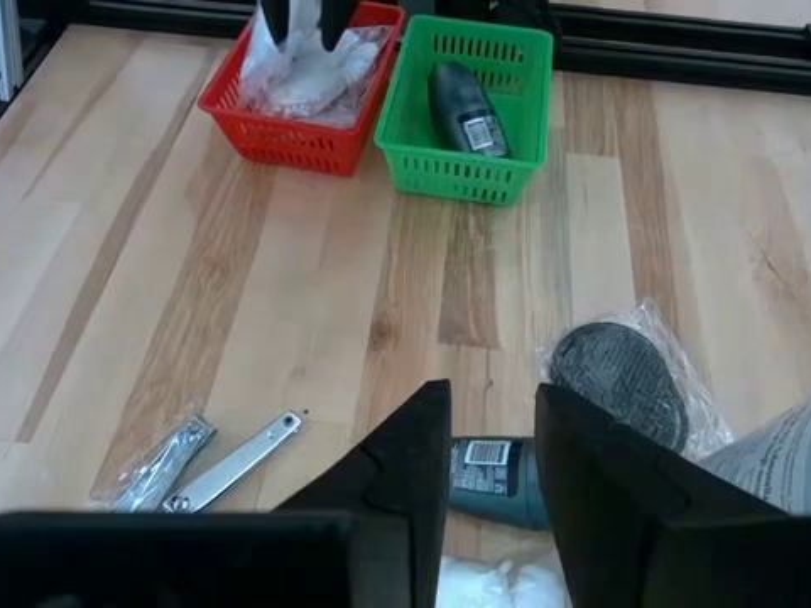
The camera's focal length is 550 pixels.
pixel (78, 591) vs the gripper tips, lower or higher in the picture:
Lower.
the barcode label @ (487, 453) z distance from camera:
11 in.
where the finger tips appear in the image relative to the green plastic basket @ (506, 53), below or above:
Below.
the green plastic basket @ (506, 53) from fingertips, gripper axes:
Right 2 in / up 4 in / forward 15 in.
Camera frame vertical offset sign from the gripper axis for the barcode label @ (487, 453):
Down.
